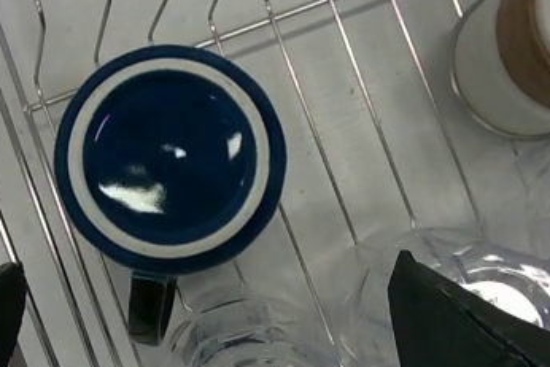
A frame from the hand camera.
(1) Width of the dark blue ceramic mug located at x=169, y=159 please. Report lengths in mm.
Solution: 79
